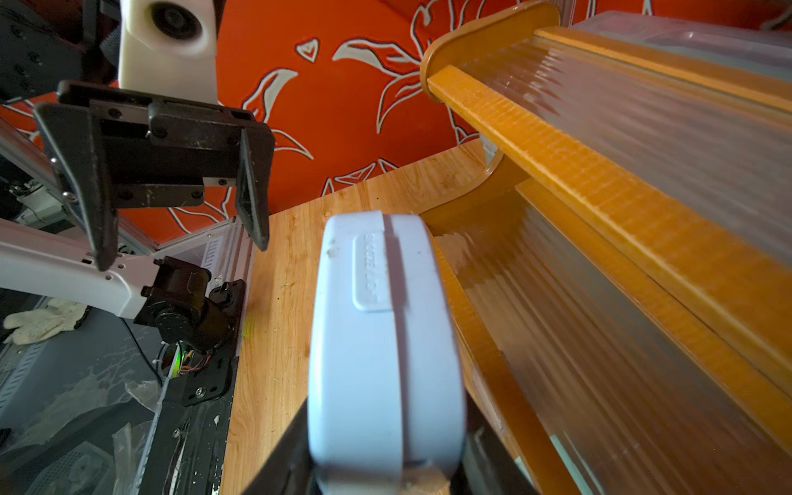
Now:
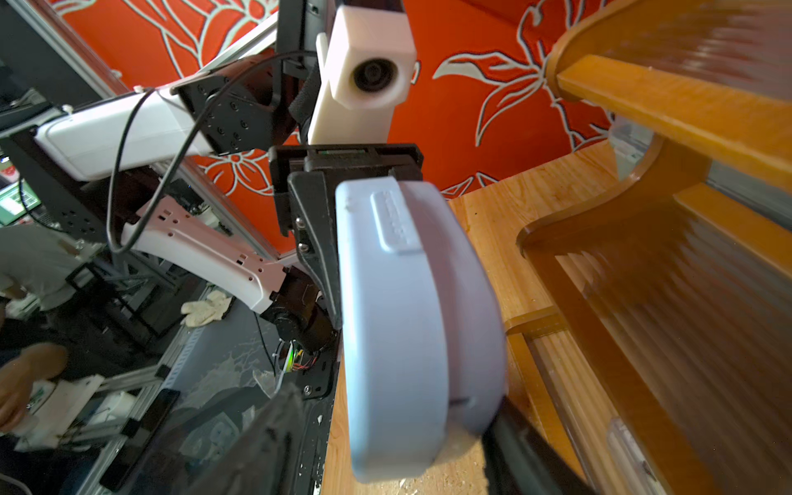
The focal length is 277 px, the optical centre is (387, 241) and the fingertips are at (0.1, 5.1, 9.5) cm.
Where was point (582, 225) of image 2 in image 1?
[454, 209]
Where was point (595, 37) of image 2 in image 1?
[455, 50]
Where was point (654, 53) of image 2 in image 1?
[492, 73]
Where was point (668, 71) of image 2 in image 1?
[496, 90]
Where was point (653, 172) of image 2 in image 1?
[501, 167]
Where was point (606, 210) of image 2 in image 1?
[471, 196]
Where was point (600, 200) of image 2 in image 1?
[468, 188]
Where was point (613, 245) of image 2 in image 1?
[475, 227]
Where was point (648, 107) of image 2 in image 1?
[481, 118]
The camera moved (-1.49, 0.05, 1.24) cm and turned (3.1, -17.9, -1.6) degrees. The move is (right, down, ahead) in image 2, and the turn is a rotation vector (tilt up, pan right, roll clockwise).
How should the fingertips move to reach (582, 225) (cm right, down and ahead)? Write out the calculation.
Match in image 1: (454, 209)
Lens distortion: small
With the camera's turn undone = (454, 209) rotated by (-3.1, 17.9, 1.6) degrees = (557, 224)
Parallax in x = 557 - 582 = -25 px
Pixels from centre = 557 - 387 = 170 px
Depth = (focal length * move right - pixels from centre * move ahead) / parallax = (277 * (-1.49) - 170 * 1.24) / (-25) = (-412.73 - 210.8) / (-25) = -623.53 / (-25) = 24.9 cm
Right of the camera = (x - centre x) * depth / focal length = (582 - 387) * 24.9 / 277 = 17.5 cm
Down from the camera = (y - centre y) * depth / focal length = (225 - 241) * 24.9 / 277 = -1.4 cm
Offset = (right, down, depth) - fingertips = (17.5, -1.4, 24.9) - (0.1, 5.1, 9.5) = (17.4, -6.5, 15.4) cm
If I closed now, would that point be between the fingertips? no
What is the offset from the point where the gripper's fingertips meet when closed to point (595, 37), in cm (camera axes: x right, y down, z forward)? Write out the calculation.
Match in image 1: (455, 50)
Lens distortion: small
With the camera's turn undone = (455, 50) rotated by (-3.1, 17.9, 1.6) degrees = (559, 50)
Parallax in x = 559 - 595 = -36 px
Pixels from centre = 559 - 387 = 172 px
Depth = (focal length * move right - pixels from centre * move ahead) / parallax = (277 * (-1.49) - 172 * 1.24) / (-36) = (-412.73 - 213.28) / (-36) = -626.01 / (-36) = 17.4 cm
Right of the camera ≈ 13.1 cm
Down from the camera ≈ -12.0 cm
Offset = (right, down, depth) - fingertips = (13.1, -12.0, 17.4) - (0.1, 5.1, 9.5) = (13.0, -17.1, 7.9) cm
If I closed now, would that point be between the fingertips? no
